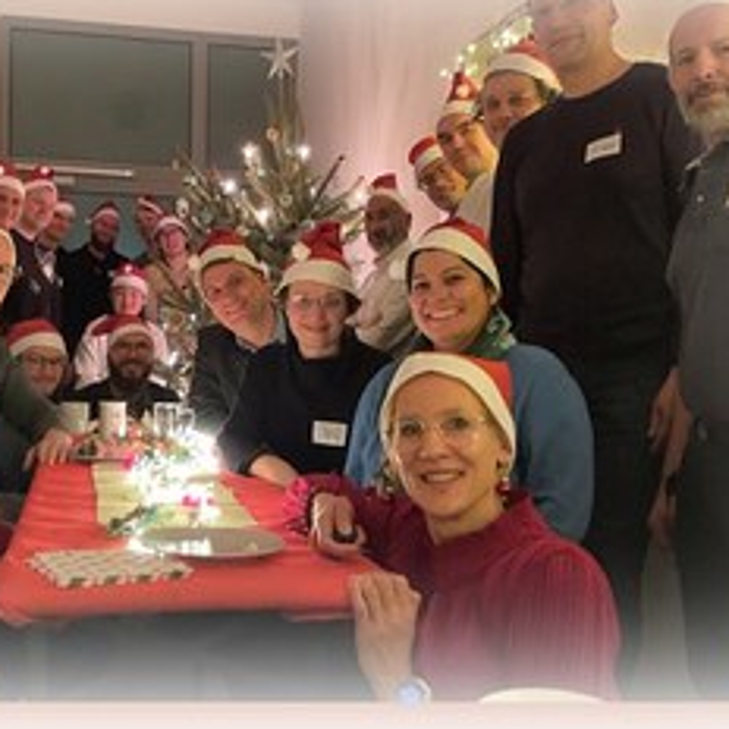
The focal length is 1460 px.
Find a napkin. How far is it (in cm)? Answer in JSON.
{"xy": [105, 567], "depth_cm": 245.3}
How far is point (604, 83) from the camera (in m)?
2.676
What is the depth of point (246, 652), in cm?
249.3
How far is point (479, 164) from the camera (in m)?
2.787
